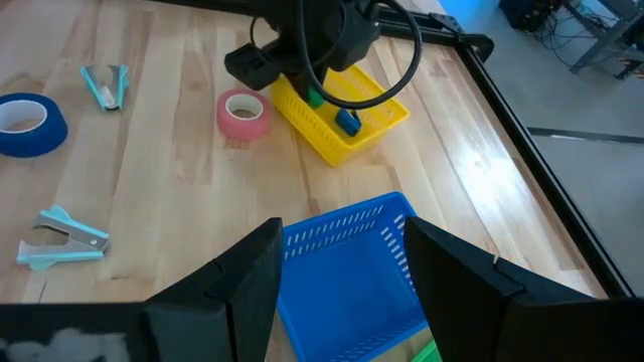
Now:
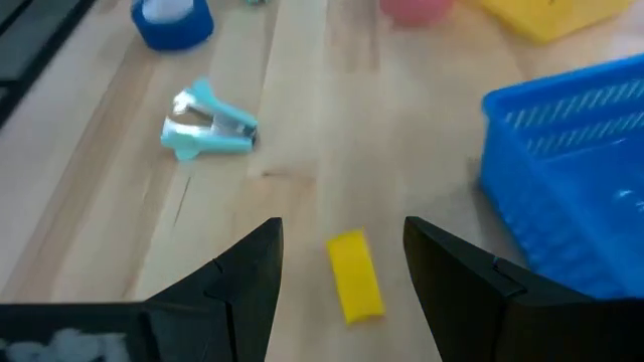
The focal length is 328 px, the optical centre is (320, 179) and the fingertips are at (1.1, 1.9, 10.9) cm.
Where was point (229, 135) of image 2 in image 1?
[83, 249]
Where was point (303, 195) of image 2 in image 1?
[145, 292]
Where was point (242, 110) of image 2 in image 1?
[94, 227]
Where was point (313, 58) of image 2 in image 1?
[159, 172]
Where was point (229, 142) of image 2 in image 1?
[83, 255]
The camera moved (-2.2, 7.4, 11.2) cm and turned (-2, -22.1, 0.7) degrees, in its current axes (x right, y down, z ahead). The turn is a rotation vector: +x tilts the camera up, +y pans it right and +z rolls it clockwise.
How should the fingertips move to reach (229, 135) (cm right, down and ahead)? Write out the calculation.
Same point in image 1: (83, 249)
Lens distortion: small
Without the rotation = (83, 249) rotated by (2, 22.1, -0.7) degrees = (241, 228)
Disparity in y = 228 − 135 = 93 px
Pixels from centre = 228 − 179 = 49 px
Depth = (focal length × move down − pixels from centre × move ahead) ÷ disparity = (328 × 7.4 − 49 × 11.2) ÷ 93 = (2427.2 − 548.8) ÷ 93 = 1878.4 ÷ 93 = 20.2 cm
Right of the camera = (x − centre x) × depth ÷ focal length = (229 − 320) × 20.2 ÷ 328 = -5.6 cm
Down from the camera = (y − centre y) × depth ÷ focal length = (135 − 179) × 20.2 ÷ 328 = -2.7 cm
From the fingertips = (right, down, depth) − fingertips = (-5.6, -2.7, 20.2) − (1.1, 1.9, 10.9) = (-6.7, -4.6, 9.3) cm
Is that point where the fingertips would close? no
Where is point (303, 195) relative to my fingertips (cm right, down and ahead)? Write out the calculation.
Same point in image 1: (145, 292)
Lens distortion: small
Without the rotation = (145, 292) rotated by (2, 22.1, -0.7) degrees = (288, 269)
Disparity in y = 269 − 195 = 74 px
Pixels from centre = 269 − 179 = 90 px
Depth = (focal length × move down − pixels from centre × move ahead) ÷ disparity = (328 × 7.4 − 90 × 11.2) ÷ 74 = (2427.2 − 1008) ÷ 74 = 1419.2 ÷ 74 = 19.2 cm
Right of the camera = (x − centre x) × depth ÷ focal length = (303 − 320) × 19.2 ÷ 328 = -1.0 cm
Down from the camera = (y − centre y) × depth ÷ focal length = (195 − 179) × 19.2 ÷ 328 = 0.9 cm
From the fingertips = (right, down, depth) − fingertips = (-1.0, 0.9, 19.2) − (1.1, 1.9, 10.9) = (-2.1, -1.0, 8.3) cm
Is that point where the fingertips would close? no
